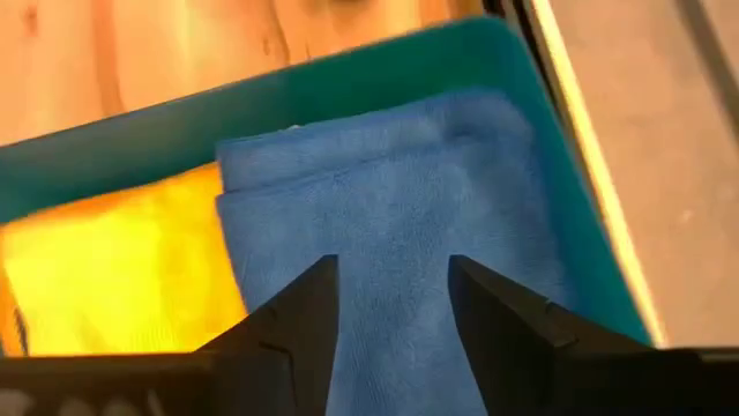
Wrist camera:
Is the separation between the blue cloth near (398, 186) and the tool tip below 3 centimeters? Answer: no
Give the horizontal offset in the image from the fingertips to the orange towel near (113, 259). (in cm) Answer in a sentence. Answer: Relative to the jaws, the side-to-side position of the orange towel near (113, 259) is 13 centimeters left.
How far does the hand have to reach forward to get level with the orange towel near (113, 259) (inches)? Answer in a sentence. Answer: Only counting the approach direction, the orange towel near (113, 259) is forward of the fingertip plane by 2 inches.
